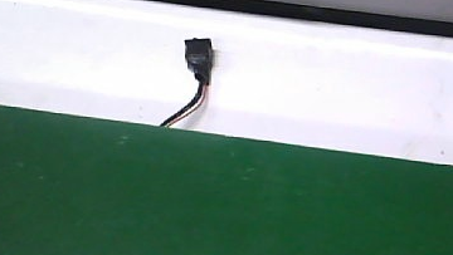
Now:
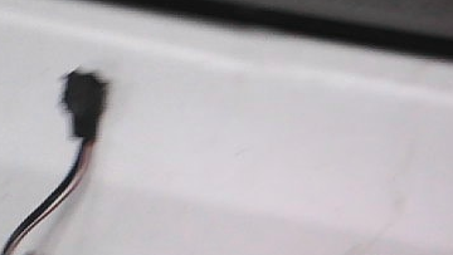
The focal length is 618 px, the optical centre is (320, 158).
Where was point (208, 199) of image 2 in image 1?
[291, 120]
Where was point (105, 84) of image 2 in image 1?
[209, 55]
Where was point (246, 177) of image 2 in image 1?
[318, 107]
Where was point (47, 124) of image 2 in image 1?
[166, 79]
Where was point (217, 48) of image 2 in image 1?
[291, 33]
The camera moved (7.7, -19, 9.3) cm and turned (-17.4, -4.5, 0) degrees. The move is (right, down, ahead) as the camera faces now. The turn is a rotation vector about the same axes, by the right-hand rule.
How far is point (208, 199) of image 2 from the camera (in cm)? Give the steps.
Same point in image 1: (291, 120)
Lens distortion: small
With the camera's turn undone = (291, 120) rotated by (17.4, 4.5, 0) degrees = (340, -78)
Disparity in y = -78 - 199 = -277 px
Pixels from centre = -78 - 158 = -236 px
Depth = (focal length × move down - pixels from centre × move ahead) / disparity = (618 × (-19) - (-236) × 9.3) / (-277) = (-11742 - (-2194.8)) / (-277) = -9547.2 / (-277) = 34.5 cm
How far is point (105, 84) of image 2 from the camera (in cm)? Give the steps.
Same point in image 1: (209, 55)
Lens distortion: small
With the camera's turn undone = (209, 55) rotated by (17.4, 4.5, 0) degrees = (250, -153)
Disparity in y = -153 - 84 = -237 px
Pixels from centre = -153 - 158 = -311 px
Depth = (focal length × move down - pixels from centre × move ahead) / disparity = (618 × (-19) - (-311) × 9.3) / (-237) = (-11742 - (-2892.3)) / (-237) = -8849.7 / (-237) = 37.3 cm
